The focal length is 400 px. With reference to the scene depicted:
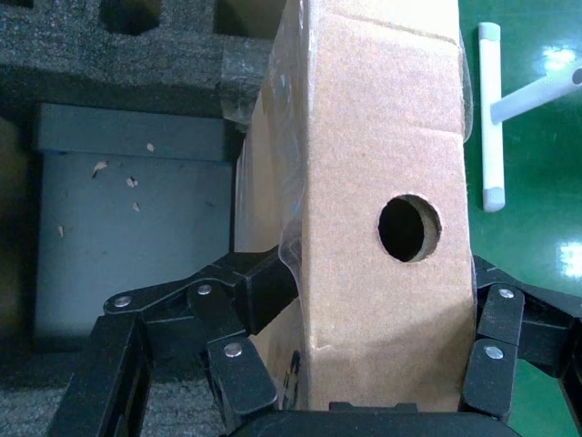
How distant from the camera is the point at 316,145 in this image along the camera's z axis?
10.6 centimetres

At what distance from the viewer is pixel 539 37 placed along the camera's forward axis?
3.541ft

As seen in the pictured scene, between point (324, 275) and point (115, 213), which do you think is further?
point (115, 213)

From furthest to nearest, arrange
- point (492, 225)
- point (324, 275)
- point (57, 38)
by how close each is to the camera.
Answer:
point (492, 225), point (57, 38), point (324, 275)

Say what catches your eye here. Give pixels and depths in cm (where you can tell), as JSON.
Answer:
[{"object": "box", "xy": [379, 165], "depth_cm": 10.8}, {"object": "white tube", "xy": [488, 109]}]

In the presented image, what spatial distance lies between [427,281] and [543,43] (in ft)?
4.298

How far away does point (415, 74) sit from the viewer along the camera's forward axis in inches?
4.43

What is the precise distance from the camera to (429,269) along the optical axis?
10.5 centimetres

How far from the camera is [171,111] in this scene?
0.372 meters

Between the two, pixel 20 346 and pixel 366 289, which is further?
pixel 20 346

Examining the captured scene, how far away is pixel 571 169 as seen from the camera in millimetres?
1137

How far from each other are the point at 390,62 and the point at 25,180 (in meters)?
0.377

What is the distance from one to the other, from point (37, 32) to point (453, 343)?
0.336m

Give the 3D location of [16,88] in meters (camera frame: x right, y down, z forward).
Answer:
(-0.217, -0.103, 0.339)

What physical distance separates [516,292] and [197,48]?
0.930 ft

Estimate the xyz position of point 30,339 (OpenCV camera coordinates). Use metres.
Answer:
(-0.236, 0.110, 0.383)

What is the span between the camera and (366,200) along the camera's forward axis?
10.6 centimetres

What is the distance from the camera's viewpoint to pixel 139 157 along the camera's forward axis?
0.393m
